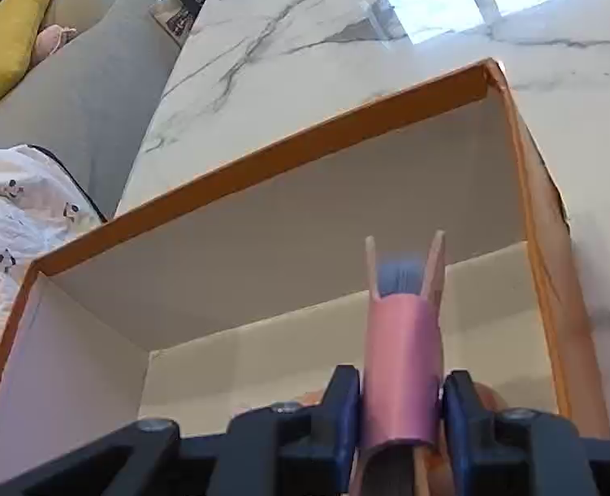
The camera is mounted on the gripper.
Of the pair the pink notebook at (403,355) and the spot at pixel (599,23), the one farther out is the spot at pixel (599,23).
In camera coordinates, the spot at pixel (137,24) has a depth of 137.5 cm.
Relative to the camera, the spot at pixel (456,253) sits at a depth of 31.2 cm.
As the crow flies, the spot at pixel (599,23) to the spot at pixel (456,253) is 21.5 cm.
The distance from the camera to the spot at pixel (303,483) is 9.1 cm.
Between the spot at pixel (141,485) and the pink notebook at (403,355), the distance is 6.6 cm.
The depth of the spot at pixel (575,200) is 30.1 cm.
